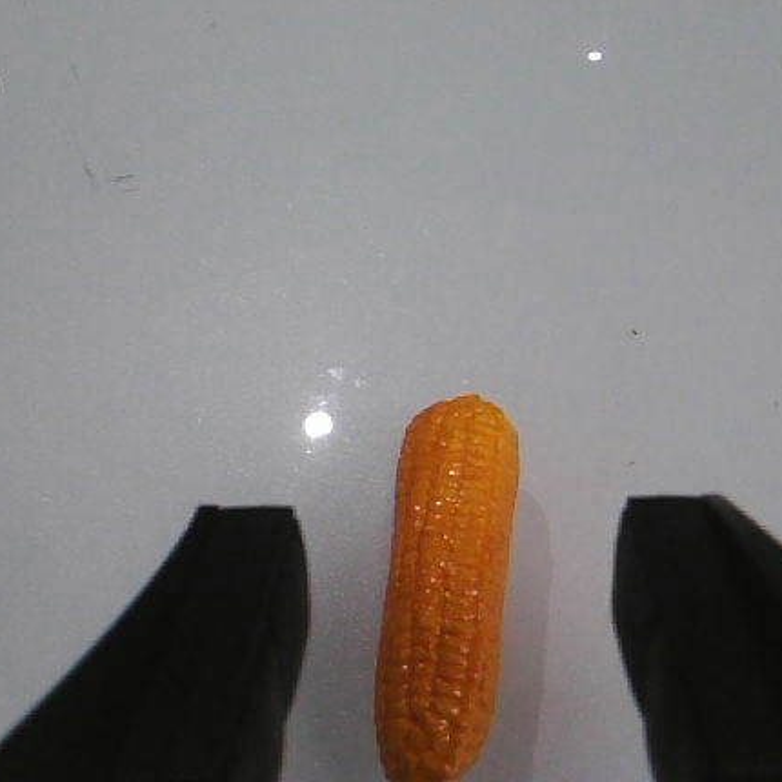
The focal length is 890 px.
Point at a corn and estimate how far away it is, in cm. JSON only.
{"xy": [450, 582], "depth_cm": 28.9}
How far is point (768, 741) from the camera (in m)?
0.079
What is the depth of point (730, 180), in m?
0.444
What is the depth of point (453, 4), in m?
0.556
